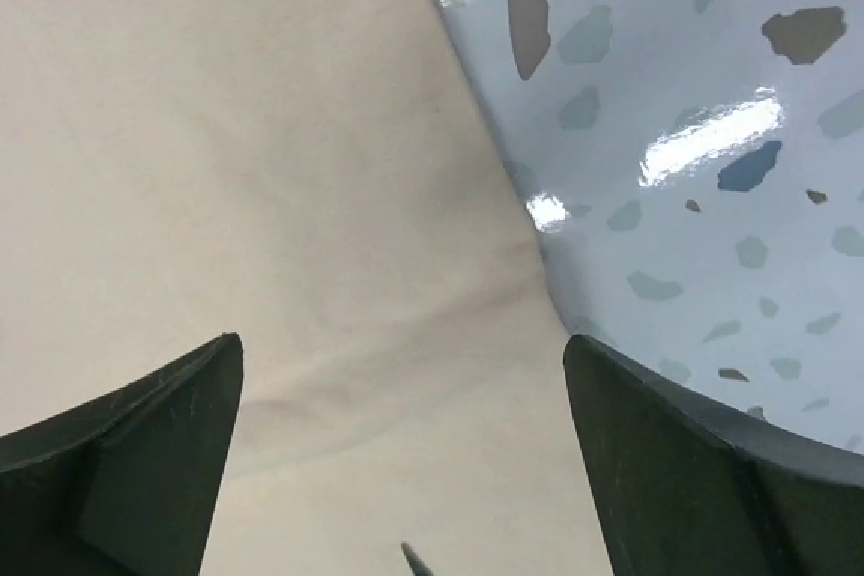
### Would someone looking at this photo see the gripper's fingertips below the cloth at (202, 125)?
yes

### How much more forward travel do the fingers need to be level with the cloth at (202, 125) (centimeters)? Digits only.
9.2

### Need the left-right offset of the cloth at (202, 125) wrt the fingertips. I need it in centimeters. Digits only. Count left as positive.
+7.1

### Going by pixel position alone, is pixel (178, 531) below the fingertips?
yes

